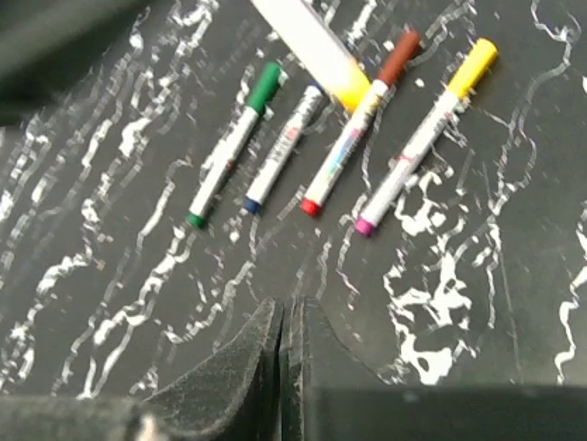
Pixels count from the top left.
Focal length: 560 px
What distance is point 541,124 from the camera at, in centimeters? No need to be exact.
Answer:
30 centimeters or so.
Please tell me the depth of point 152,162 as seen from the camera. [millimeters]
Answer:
Around 487 millimeters.
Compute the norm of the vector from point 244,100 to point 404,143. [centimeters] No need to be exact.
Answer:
16 centimeters
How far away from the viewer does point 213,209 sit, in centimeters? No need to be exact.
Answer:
That's 42 centimeters.
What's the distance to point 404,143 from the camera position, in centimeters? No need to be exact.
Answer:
35 centimeters.
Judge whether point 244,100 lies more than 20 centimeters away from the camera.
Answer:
Yep
